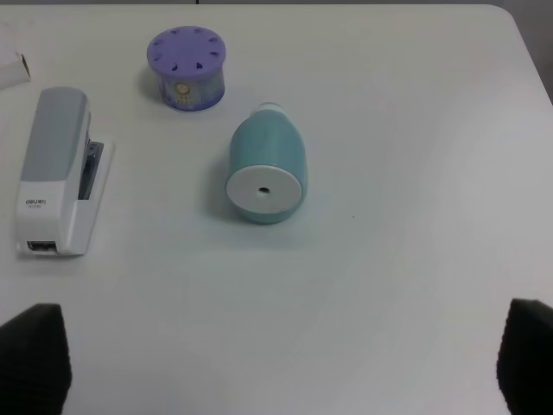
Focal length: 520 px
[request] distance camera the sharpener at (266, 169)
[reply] 38.9cm.
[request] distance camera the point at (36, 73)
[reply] 56.9cm.
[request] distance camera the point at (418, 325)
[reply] 39.6cm.
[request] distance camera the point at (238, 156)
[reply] 39.9cm.
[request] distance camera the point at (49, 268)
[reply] 42.0cm.
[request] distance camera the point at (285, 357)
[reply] 37.8cm.
